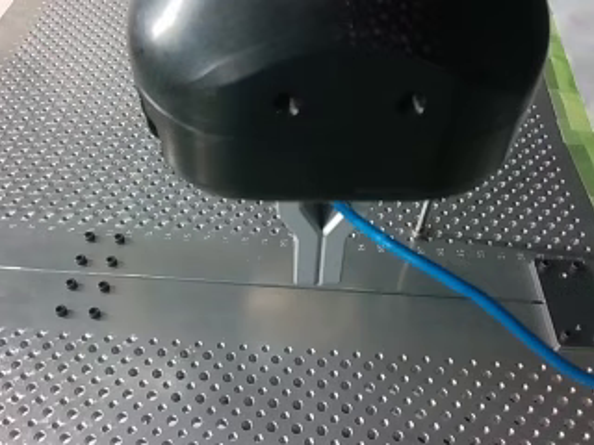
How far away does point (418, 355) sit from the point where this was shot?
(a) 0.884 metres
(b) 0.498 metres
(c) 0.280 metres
b
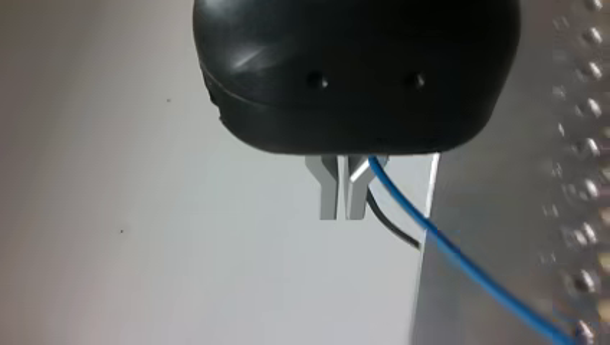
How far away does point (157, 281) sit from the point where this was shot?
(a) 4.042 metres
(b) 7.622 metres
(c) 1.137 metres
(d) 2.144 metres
c
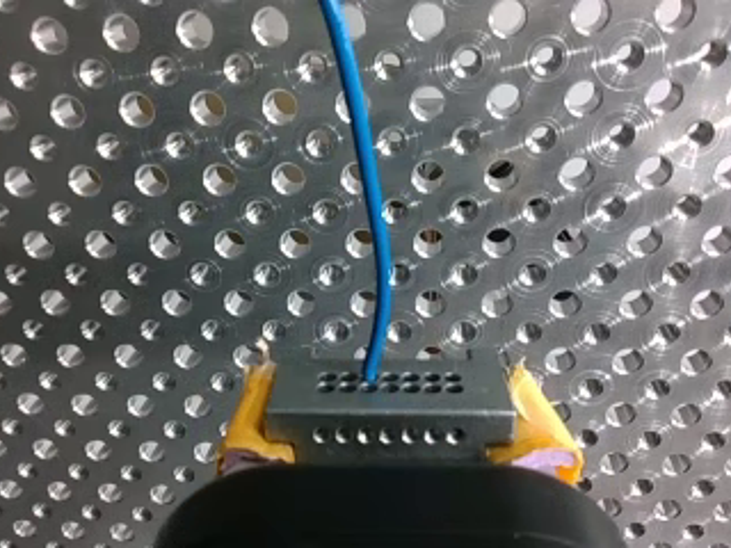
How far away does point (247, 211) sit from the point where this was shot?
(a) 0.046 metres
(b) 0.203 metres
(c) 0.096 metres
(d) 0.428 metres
b
